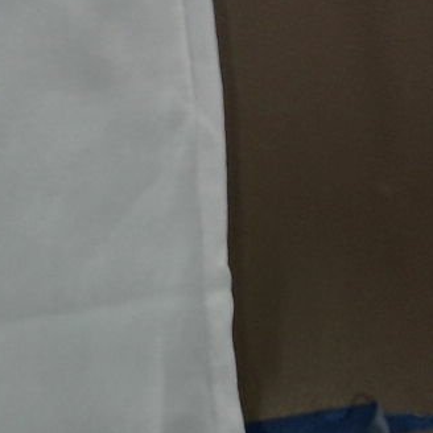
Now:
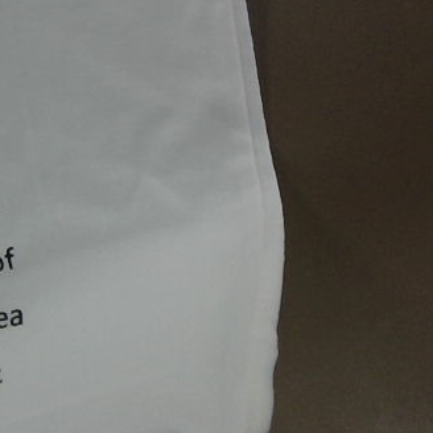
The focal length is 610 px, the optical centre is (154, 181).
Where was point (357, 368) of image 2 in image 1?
[345, 270]
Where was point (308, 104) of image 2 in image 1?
out of view
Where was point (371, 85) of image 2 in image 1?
out of view
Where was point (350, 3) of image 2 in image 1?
out of view
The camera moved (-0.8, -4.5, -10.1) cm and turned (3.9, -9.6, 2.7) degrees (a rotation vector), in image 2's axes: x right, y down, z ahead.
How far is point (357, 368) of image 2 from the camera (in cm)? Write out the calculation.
Same point in image 1: (345, 270)
Lens distortion: small
With the camera's turn undone = (345, 270) rotated by (-3.9, 9.6, -2.7) degrees = (473, 309)
Parallax in x = 473 - 357 = 116 px
Pixels from centre = 473 - 154 = 319 px
Depth = (focal length * move right - pixels from centre * move ahead) / parallax = (610 * (-0.8) - 319 * (-10.1)) / 116 = (-488 - (-3221.9)) / 116 = 2733.9 / 116 = 23.6 cm
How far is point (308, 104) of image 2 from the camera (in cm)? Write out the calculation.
Same point in image 1: out of view, so can't triangulate
Depth by eye: about 23.1 cm
